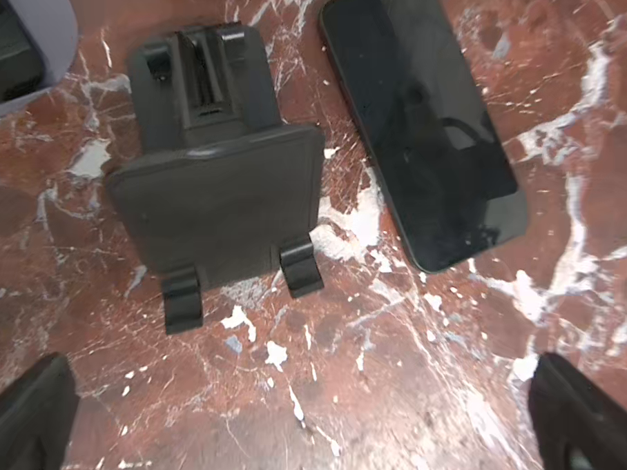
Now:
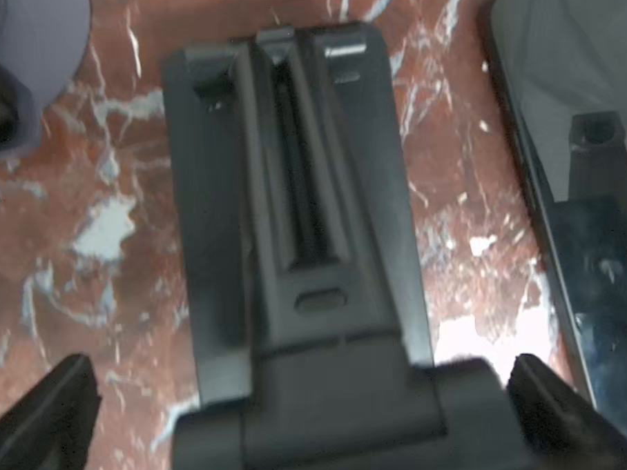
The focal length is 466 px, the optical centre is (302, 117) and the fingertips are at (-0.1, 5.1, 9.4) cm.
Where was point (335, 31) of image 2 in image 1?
[228, 26]
